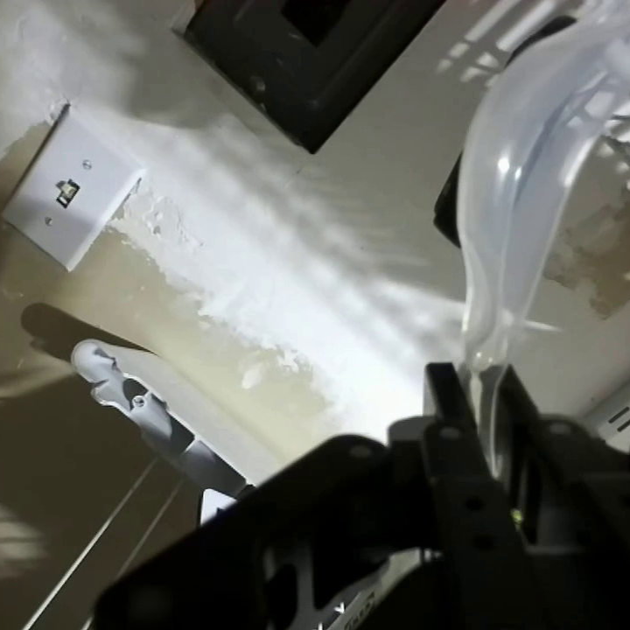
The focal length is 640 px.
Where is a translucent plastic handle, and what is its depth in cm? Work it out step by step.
Pixel: (565, 84)
Edge pixels: (467, 136), (569, 188)
Size in the image = √((569 − 467)² + (188 − 136)²) = 114 px
Real size ≈ 2.7 cm
Depth = focal length × real size ÷ size in the image = 640 × 2.7 ÷ 114 = 15.2 cm
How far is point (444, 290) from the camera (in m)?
0.50
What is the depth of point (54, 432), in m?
0.58
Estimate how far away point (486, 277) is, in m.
0.16
